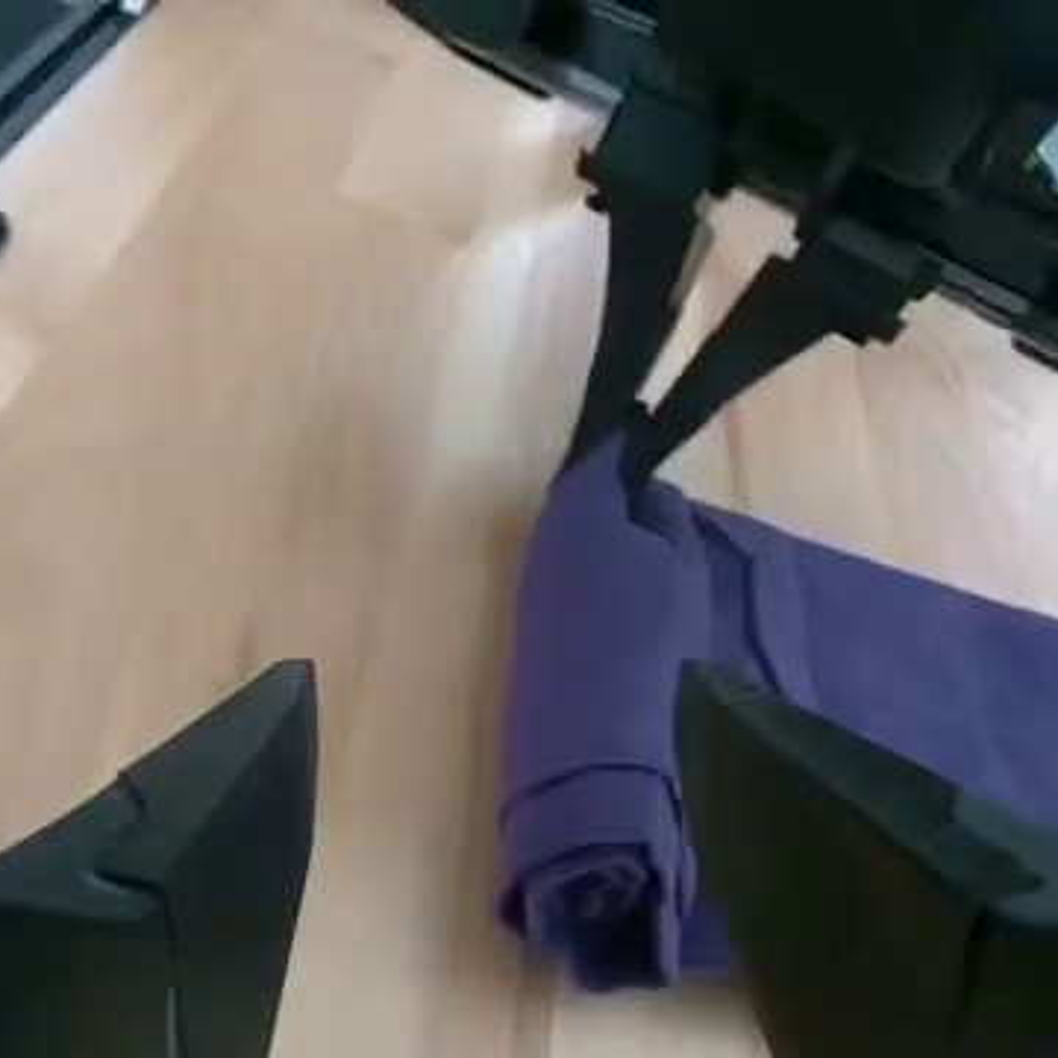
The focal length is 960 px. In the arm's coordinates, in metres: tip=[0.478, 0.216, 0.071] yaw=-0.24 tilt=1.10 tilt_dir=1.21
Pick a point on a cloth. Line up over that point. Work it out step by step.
Cloth: at (1035, 706)
Where the gripper would land: (359, 928)
Offset right in the image ~ 0.179 m
Offset up in the image ~ 0.072 m
Image right, in the arm's axes = (cos(yaw), sin(yaw)) = (cos(-0.24), sin(-0.24)) = (0.971, -0.238)
Image up, in the arm's axes = (-sin(yaw), cos(yaw)) = (0.238, 0.971)
Move = offset right * image right + offset up * image up = 0.179 * (0.971, -0.238) + 0.072 * (0.238, 0.971) = (0.191, 0.027) m
New position = tip + move = (0.478, 0.216) + (0.191, 0.027) = (0.669, 0.243) m
Length of the move = sqrt(0.191**2 + 0.027**2) = 0.193 m
Lined up before the move (within 0.02 m)? 0.193 >= 0.02, so no
